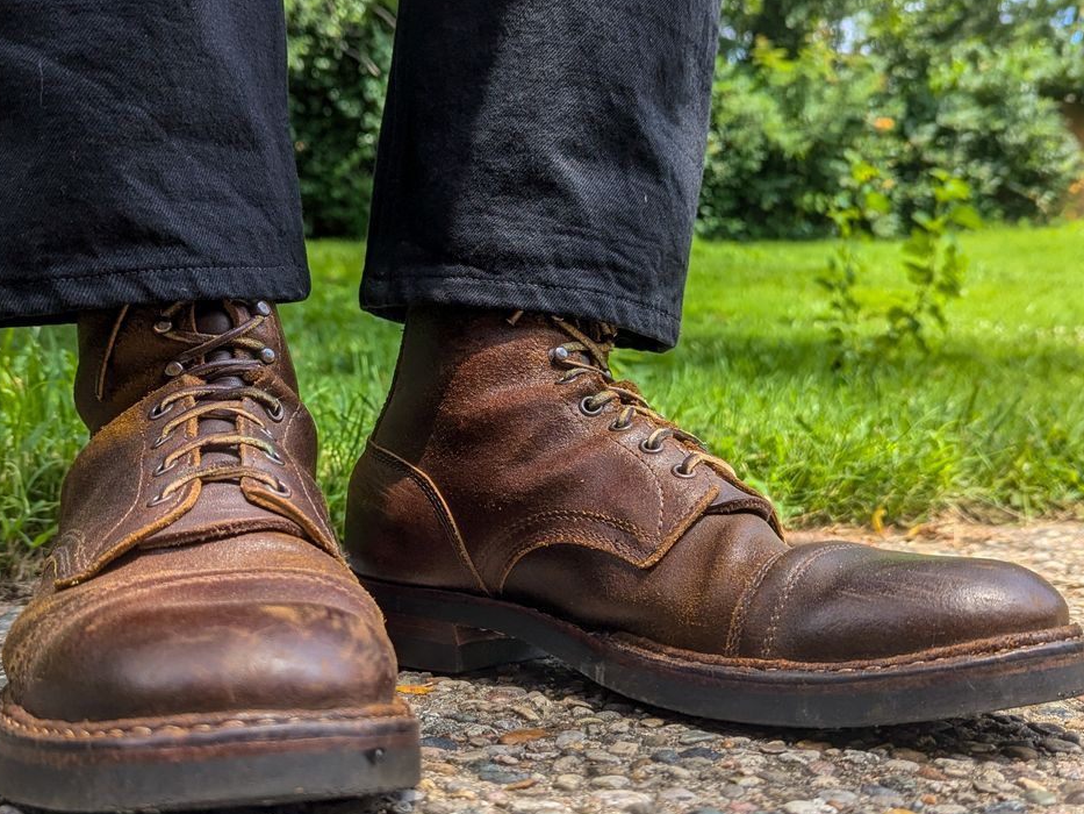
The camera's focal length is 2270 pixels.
Q: How far off is the brown leather boot @ <660, 556> from whoever took this picture?
Options: 125.7cm | 71.1cm
A: 71.1cm
Q: Work out how far the boot toe cap @ <195, 650> is from the camera's viewpoint.
Options: 107.1cm | 33.1cm | 192.8cm | 59.5cm
A: 59.5cm
Q: The boot toe cap @ <195, 650> — real length?
Options: 5.2cm | 1.3cm | 10.2cm | 2.6cm
A: 10.2cm
